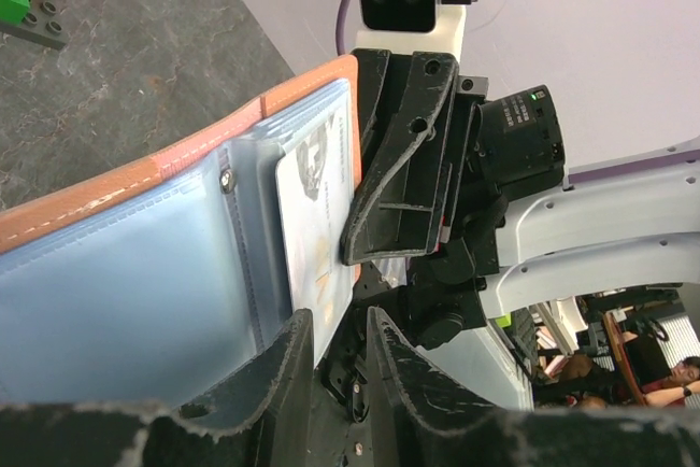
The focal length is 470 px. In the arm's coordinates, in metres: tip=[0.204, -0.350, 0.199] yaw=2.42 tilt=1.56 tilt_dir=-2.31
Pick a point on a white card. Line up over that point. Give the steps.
White card: at (313, 172)
Where the gripper would land: (66, 437)
Gap right in the picture ≈ -0.027 m (measured in the arm's xy plane; from this camera angle, the point appears right of the landing spot)
Gap up in the picture ≈ 0.036 m
Picture right, in the arm's axes = (cos(yaw), sin(yaw)) = (cos(2.42), sin(2.42)) = (-0.751, 0.661)
Picture up, in the arm's axes = (-sin(yaw), cos(yaw)) = (-0.661, -0.751)
Move = gap right × picture right + gap up × picture up = -0.027 × (-0.751, 0.661) + 0.036 × (-0.661, -0.751) = (-0.004, -0.045) m
Goal = tip + move = (0.204, -0.350) + (-0.004, -0.045) = (0.200, -0.395) m
Length of the move = √((-0.004)² + (-0.045)²) = 0.045 m
Lined up before the move (within 0.02 m)? 0.045 ≥ 0.02, so no
